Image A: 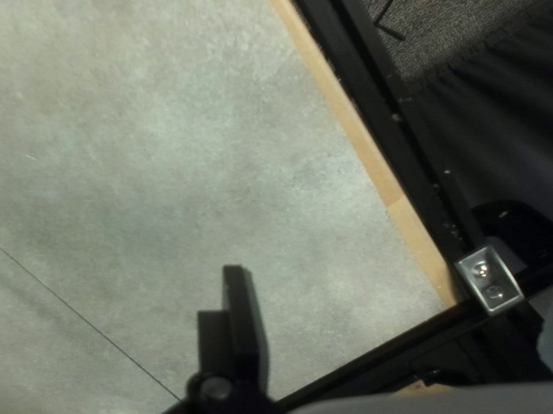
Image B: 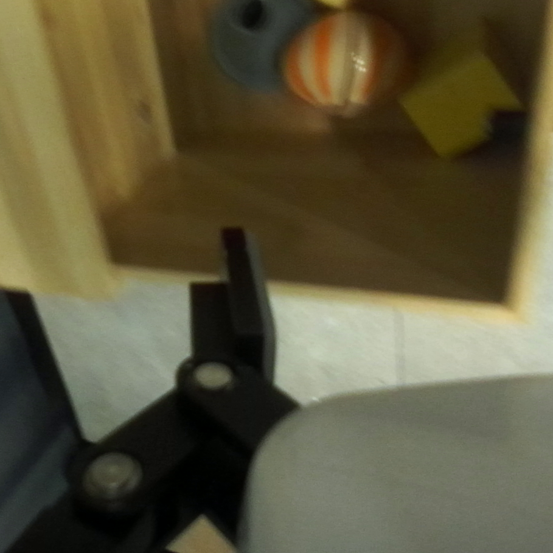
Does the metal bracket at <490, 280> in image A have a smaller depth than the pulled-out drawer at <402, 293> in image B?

No

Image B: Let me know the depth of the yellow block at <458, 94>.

Approx. 29 cm

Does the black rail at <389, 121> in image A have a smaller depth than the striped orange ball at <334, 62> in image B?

Yes

